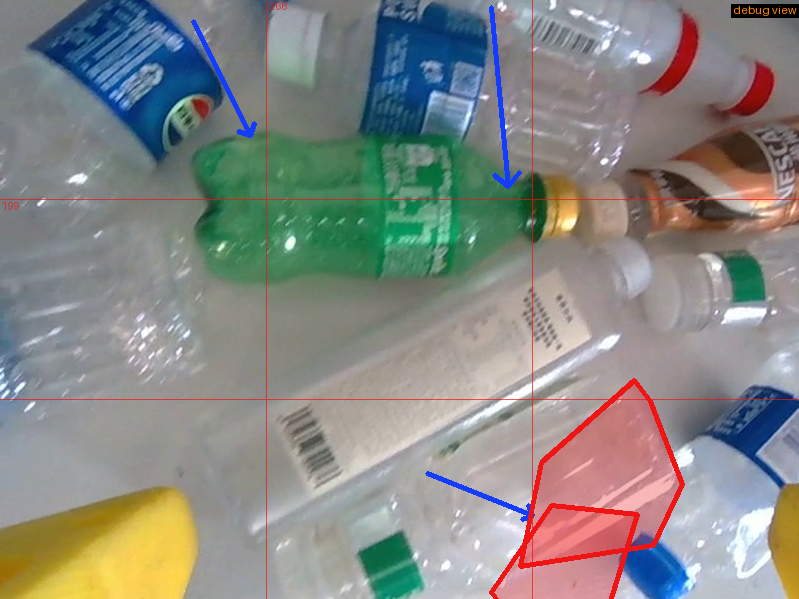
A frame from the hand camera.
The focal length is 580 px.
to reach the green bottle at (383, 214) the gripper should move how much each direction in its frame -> 36 mm left; 6 mm up; 143 mm forward
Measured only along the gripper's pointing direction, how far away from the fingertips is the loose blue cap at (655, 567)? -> Around 113 mm
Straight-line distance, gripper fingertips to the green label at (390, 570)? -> Around 139 mm
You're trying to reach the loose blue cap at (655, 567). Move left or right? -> Right
